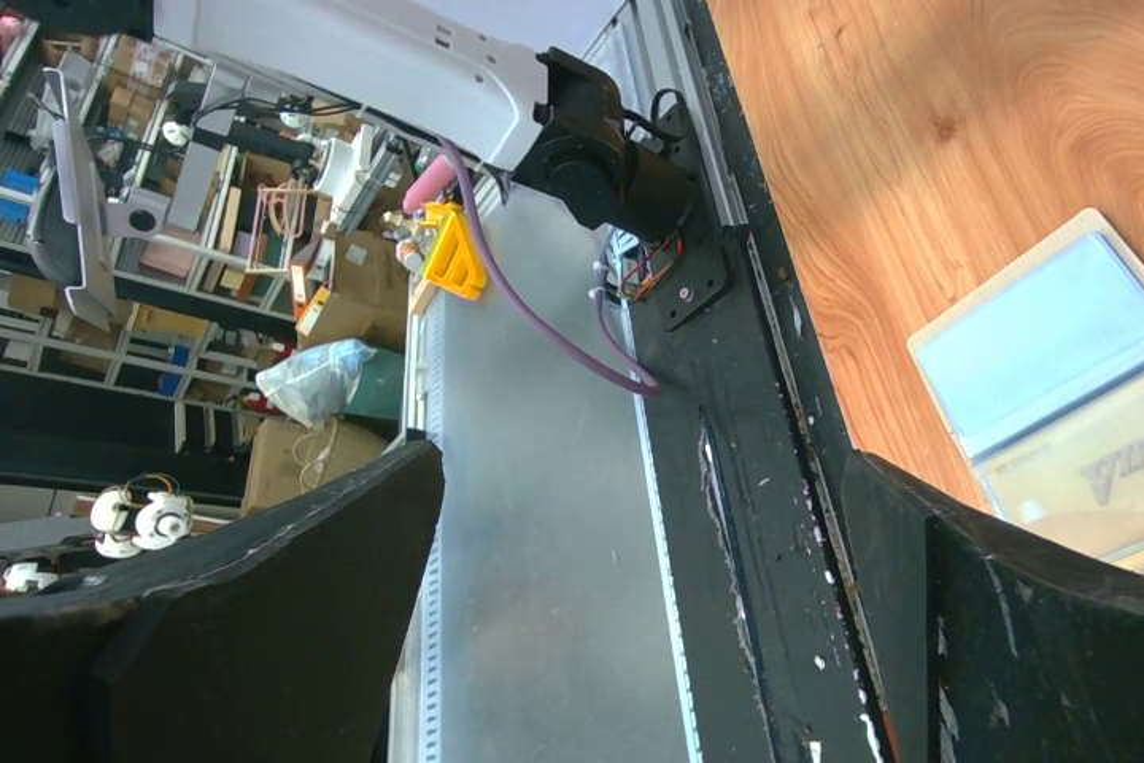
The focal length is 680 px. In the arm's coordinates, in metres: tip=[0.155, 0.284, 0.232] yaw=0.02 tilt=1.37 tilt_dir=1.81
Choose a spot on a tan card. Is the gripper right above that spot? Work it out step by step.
Tan card: at (1136, 468)
Going straight down, the gripper lands at: (1037, 557)
Error right in the picture ≈ 0.047 m
Error up in the picture ≈ 0.027 m
Picture right, in the arm's axes = (cos(yaw), sin(yaw)) = (cos(0.02), sin(0.02)) = (1.000, 0.020)
Picture up, in the arm's axes = (-sin(yaw), cos(yaw)) = (-0.020, 1.000)
Move = error right × picture right + error up × picture up = 0.047 × (1.000, 0.020) + 0.027 × (-0.020, 1.000) = (0.046, 0.028) m
Target = tip + move = (0.155, 0.284) + (0.046, 0.028) = (0.201, 0.312) m
Length of the move = √(0.046² + 0.028²) = 0.054 m
Lined up (within 0.02 m)? 0.054 ≥ 0.02, so no
